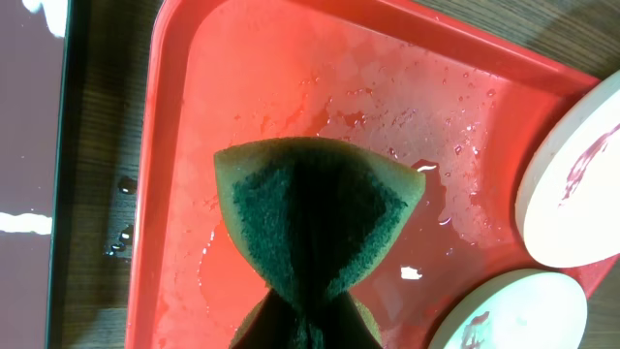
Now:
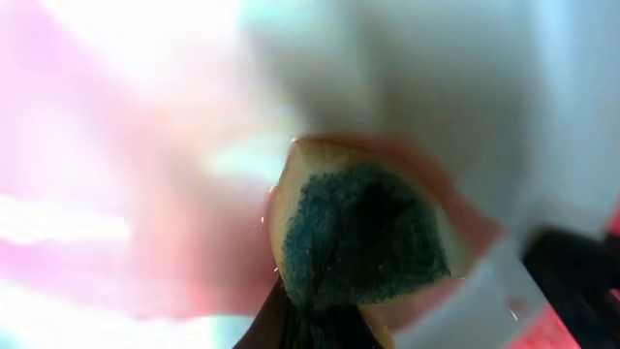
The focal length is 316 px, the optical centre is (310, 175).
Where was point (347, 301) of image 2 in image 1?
on the gripper
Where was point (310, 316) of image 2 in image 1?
moved
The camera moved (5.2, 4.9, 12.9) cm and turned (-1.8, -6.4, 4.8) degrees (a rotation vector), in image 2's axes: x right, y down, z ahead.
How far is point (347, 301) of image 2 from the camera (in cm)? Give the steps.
In image 1: it moves with the camera, so can't triangulate
Estimated depth ≈ 7.2 cm
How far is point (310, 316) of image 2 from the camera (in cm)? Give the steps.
In image 1: it moved, so can't triangulate
Estimated depth ≈ 7.0 cm
